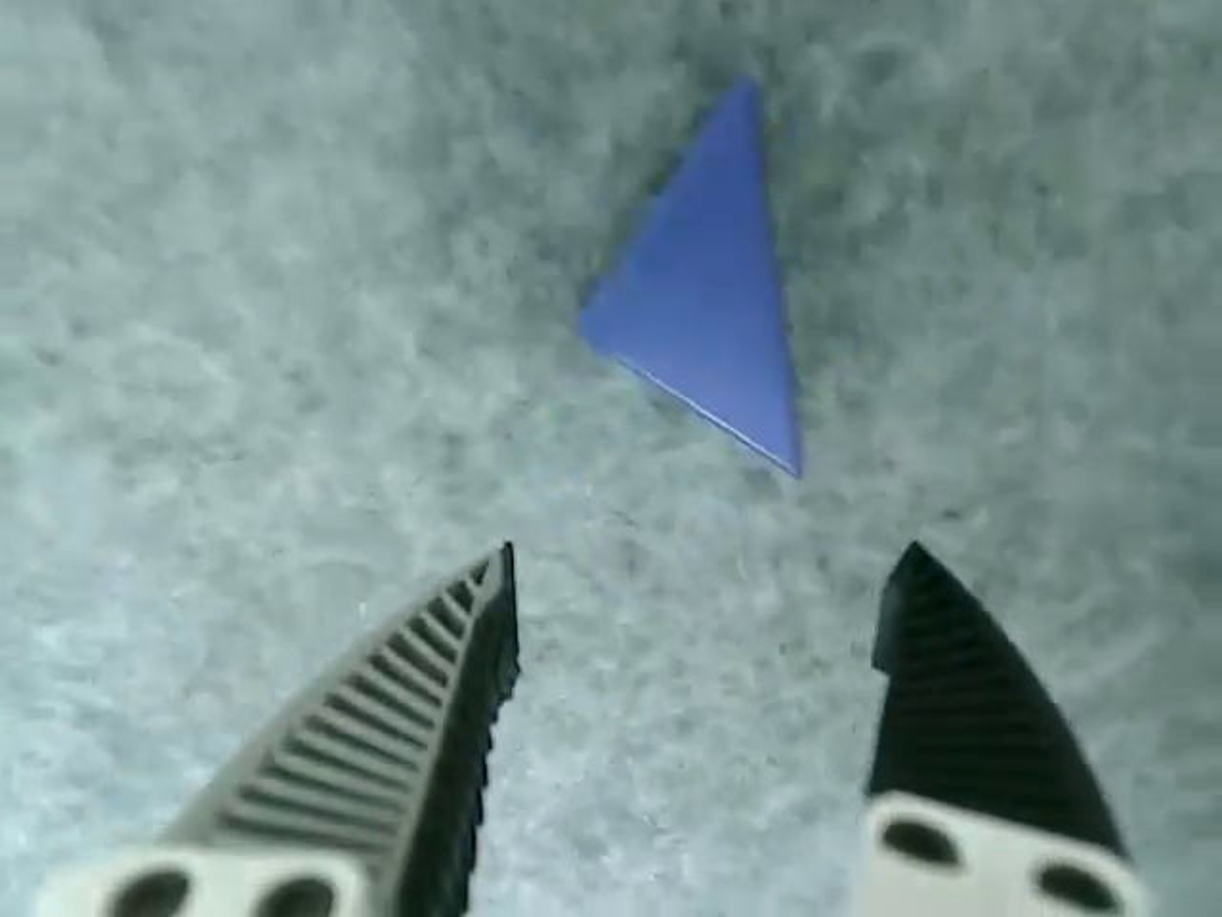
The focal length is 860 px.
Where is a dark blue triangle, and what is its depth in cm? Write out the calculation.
Location: (707, 287)
Edges: (587, 301), (778, 277)
Size in the image = √((778 - 587)² + (301 - 277)²) = 193 px
Actual size ≈ 3.5 cm
Depth = focal length · actual size / size in the image = 860 · 3.5 / 193 = 15.6 cm
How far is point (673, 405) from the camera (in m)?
0.169
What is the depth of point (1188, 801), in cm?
20.2
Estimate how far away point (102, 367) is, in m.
0.167
